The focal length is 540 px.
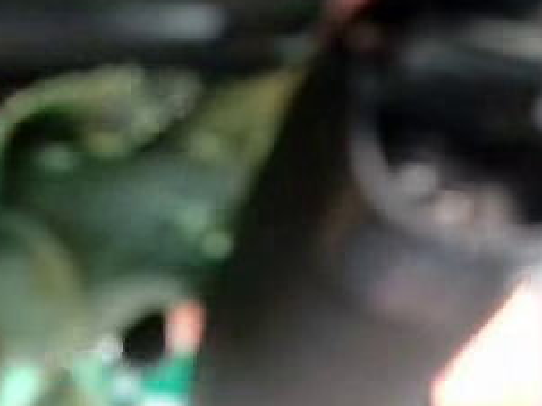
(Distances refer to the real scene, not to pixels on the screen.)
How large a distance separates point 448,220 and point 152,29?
3.6 centimetres

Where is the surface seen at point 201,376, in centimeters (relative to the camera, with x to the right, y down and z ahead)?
(-1.0, 2.5, 7.6)

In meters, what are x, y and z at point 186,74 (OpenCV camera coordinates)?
(-0.012, -0.017, 0.075)

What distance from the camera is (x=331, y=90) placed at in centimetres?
5.4

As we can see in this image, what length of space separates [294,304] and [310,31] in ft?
0.10

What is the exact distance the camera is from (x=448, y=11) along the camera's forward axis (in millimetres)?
57

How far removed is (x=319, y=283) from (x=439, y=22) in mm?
26

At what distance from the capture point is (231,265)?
6.7 cm

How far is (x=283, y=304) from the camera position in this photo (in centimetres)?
6.0

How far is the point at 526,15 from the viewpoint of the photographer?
0.06 metres

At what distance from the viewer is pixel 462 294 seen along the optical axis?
5.2cm

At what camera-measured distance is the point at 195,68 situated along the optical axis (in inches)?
2.86

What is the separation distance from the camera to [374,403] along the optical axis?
6.5 cm

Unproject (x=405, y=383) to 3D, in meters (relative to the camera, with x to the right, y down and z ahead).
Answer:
(0.015, 0.021, 0.062)

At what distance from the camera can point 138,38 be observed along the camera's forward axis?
0.06m
